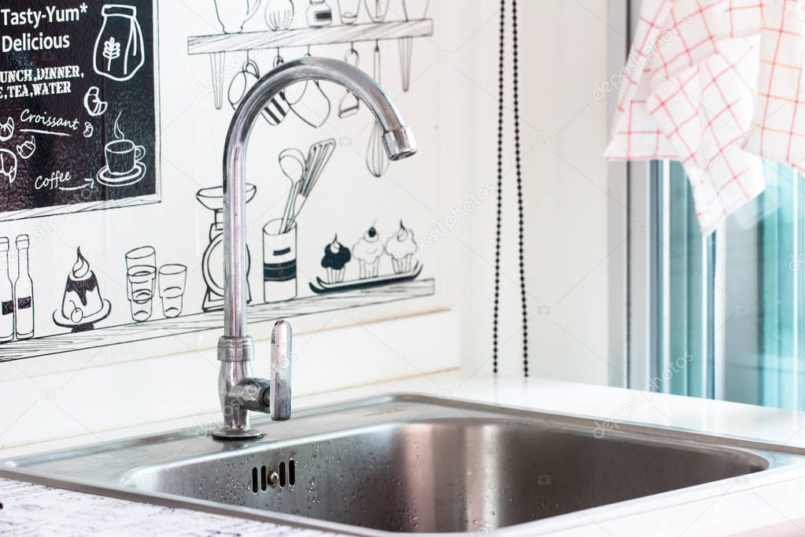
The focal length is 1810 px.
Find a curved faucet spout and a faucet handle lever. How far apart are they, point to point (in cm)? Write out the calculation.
Curved faucet spout: at (236, 241), depth ~ 140.1 cm
Faucet handle lever: at (281, 370), depth ~ 135.4 cm
Gap across the image ~ 10.5 cm
Depth gap = 140.1 - 135.4 = 4.7 cm
Straight-line distance = sqrt(gap across the image**2 + depth gap**2) = sqrt(10.5**2 + 4.7**2) = 11.5 cm
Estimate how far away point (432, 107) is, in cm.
169.6
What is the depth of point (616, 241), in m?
1.814
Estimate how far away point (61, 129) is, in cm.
142.7
